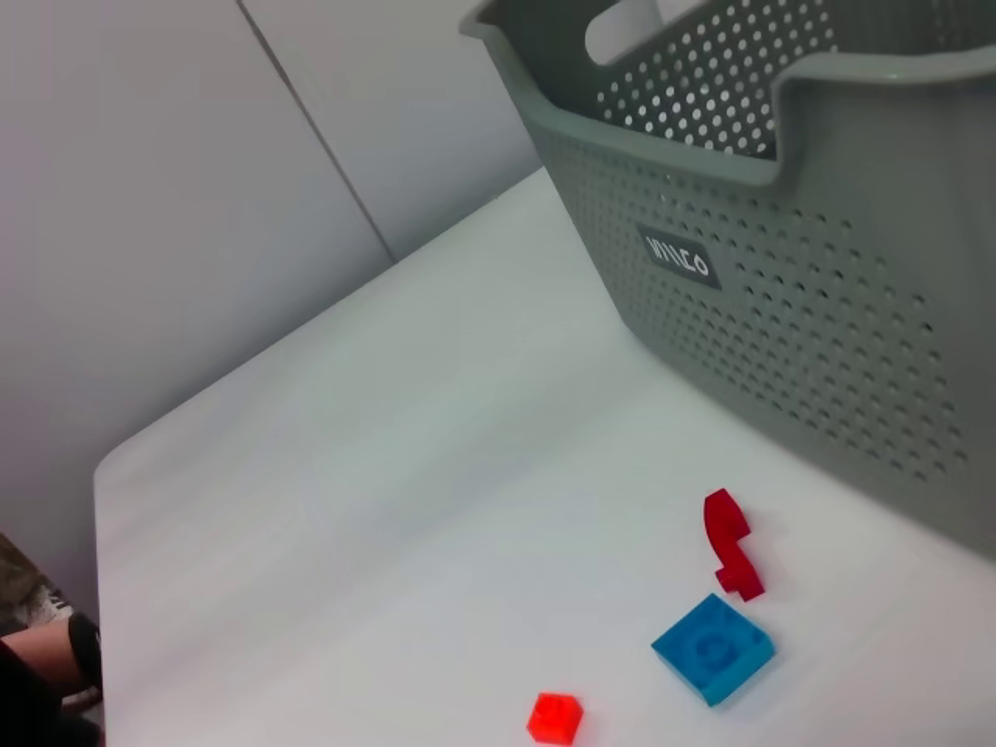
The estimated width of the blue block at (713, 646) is 3.1 cm.
